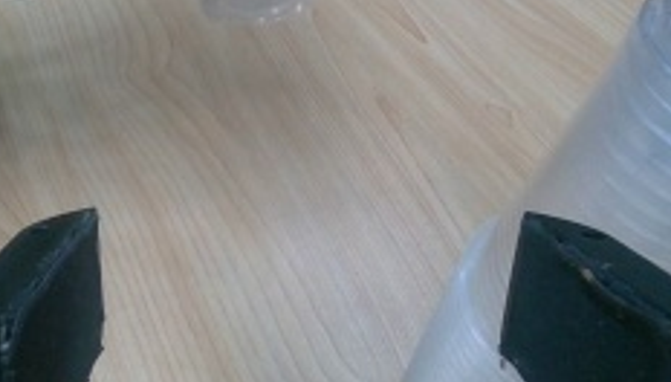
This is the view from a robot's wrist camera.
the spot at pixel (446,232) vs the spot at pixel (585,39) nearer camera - the spot at pixel (446,232)
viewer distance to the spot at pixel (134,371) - 25.2 cm
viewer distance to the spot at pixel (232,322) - 27.2 cm
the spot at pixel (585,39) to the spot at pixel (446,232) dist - 19.5 cm
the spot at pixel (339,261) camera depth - 30.1 cm
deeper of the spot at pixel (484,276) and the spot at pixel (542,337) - the spot at pixel (484,276)
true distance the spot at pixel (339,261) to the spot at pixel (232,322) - 6.0 cm
